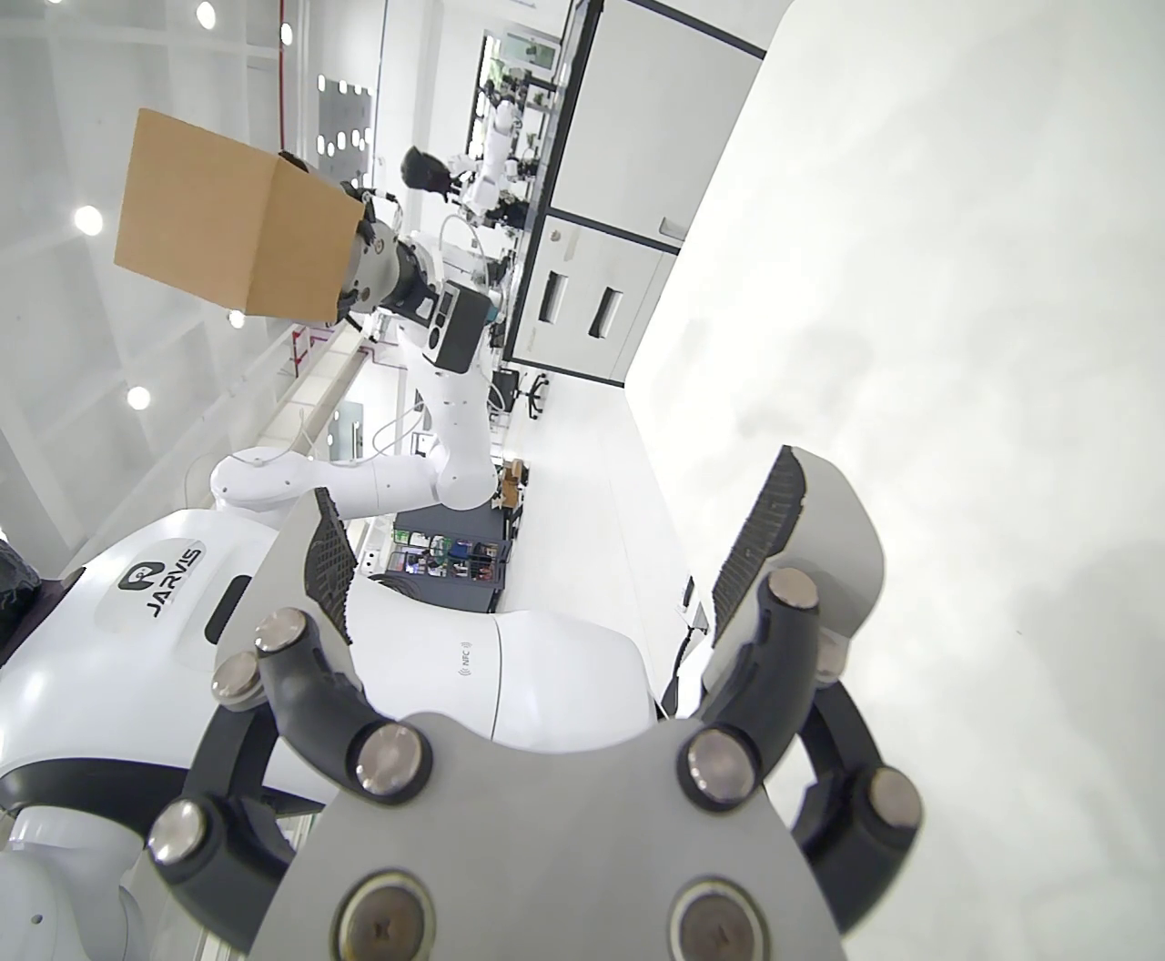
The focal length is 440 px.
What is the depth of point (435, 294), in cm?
41.4
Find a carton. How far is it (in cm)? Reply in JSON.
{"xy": [227, 228], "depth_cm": 21.6}
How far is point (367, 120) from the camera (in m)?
5.93
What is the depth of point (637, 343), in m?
1.05
